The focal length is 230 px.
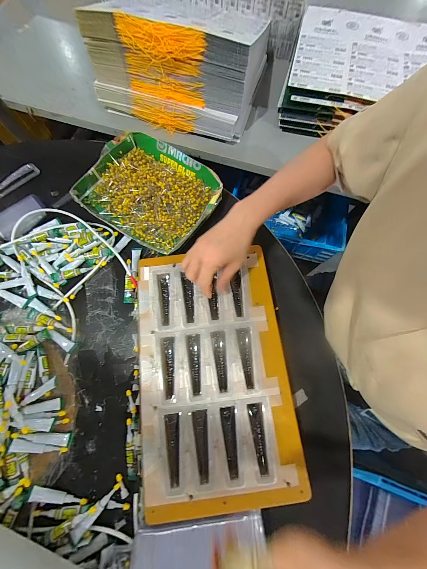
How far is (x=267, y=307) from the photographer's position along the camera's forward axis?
15.00 inches

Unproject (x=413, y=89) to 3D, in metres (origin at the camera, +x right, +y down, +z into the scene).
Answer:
(0.168, -0.163, 0.189)

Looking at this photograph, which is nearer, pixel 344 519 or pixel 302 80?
pixel 344 519

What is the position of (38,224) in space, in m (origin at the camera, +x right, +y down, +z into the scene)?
(-0.362, -0.124, 0.467)

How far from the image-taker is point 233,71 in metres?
0.433

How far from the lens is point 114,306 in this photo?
0.423 metres

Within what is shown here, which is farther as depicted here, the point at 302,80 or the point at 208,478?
the point at 302,80

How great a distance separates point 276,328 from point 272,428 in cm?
14.6

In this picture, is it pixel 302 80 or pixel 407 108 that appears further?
pixel 302 80

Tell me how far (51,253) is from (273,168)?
20.00 inches

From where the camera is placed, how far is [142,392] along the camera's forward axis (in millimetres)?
343

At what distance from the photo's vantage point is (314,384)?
1.252ft

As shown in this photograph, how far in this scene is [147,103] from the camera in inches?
20.26

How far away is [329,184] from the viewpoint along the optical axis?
0.358 metres

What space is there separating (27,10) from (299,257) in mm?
1266

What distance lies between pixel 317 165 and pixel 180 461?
46.9 centimetres

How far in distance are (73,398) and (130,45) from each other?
0.668 metres

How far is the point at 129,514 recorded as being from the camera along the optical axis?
332 millimetres

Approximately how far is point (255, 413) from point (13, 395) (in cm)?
38.5

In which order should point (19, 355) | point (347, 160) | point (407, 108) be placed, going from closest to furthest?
point (407, 108) → point (347, 160) → point (19, 355)

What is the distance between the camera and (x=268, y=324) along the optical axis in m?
0.370

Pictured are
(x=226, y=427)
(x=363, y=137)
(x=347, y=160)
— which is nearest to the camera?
(x=363, y=137)

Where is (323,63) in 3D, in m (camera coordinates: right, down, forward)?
(0.239, -0.480, 0.491)
